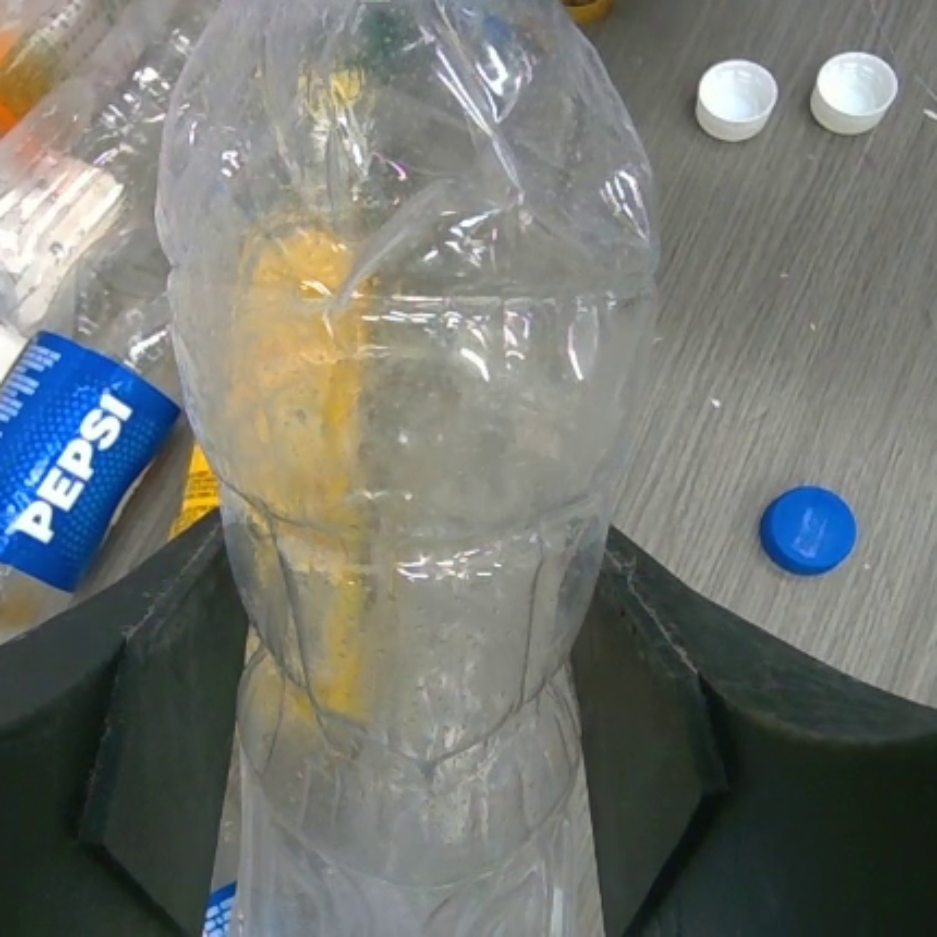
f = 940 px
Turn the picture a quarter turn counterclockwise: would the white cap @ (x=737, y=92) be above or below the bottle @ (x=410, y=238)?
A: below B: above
B: above
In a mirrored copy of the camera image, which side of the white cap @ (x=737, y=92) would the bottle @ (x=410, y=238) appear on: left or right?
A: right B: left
A: right
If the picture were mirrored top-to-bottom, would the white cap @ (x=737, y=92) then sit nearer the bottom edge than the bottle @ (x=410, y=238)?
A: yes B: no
A: yes
